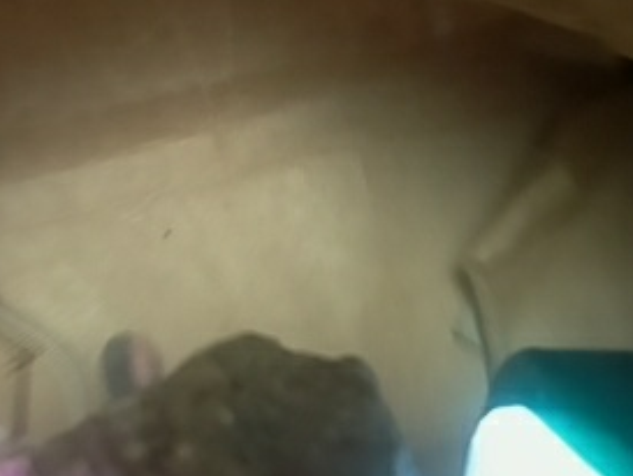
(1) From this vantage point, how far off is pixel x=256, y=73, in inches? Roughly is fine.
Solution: The depth of pixel x=256, y=73 is 6 in.
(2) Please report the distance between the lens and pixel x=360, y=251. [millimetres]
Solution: The camera is separated from pixel x=360, y=251 by 166 mm.
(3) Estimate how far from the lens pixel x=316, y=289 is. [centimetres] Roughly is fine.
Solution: Pixel x=316, y=289 appears at a camera distance of 16 cm.
